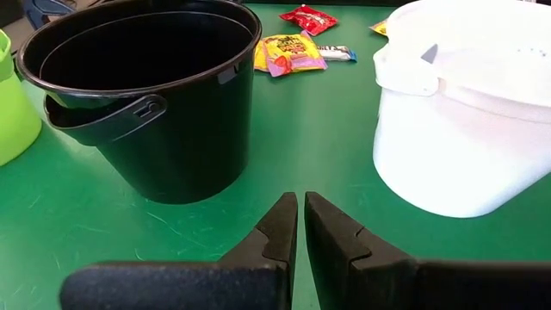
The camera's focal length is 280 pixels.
Operator: Distance of the spot at pixel <311, 74> relative to the spot at pixel <172, 150>, in inches? Roughly is fine. Tell me briefly.
Robot: Best guess: 9 in.
Operator: So how far away from us is the spot at pixel <311, 74> in this picture, in inches? Roughly is fine. Tell me briefly.
Robot: Somewhere near 14 in.
Operator: Compute the depth of the spot at pixel <220, 128> in camera coordinates. Answer in inches. Roughly is fine. Tell me briefly.
Robot: That's 7 in.
Operator: how about the spot at pixel <428, 52>, is it farther than 5 in from the camera
(Y/N)
Robot: Y
Operator: What's the range from the camera to the spot at pixel <28, 162>, in inches? Roughly is fine. Tell me briefly.
Robot: The depth is 10 in.
Operator: Need the farther of the spot at pixel <184, 164> and the spot at pixel <268, 173> from the camera. Tell me briefly.
Robot: The spot at pixel <268, 173>.
Operator: camera to the spot at pixel <172, 150> distance pls
Answer in inches. Roughly is fine. Tell me briefly.
Robot: Looks like 7 in.
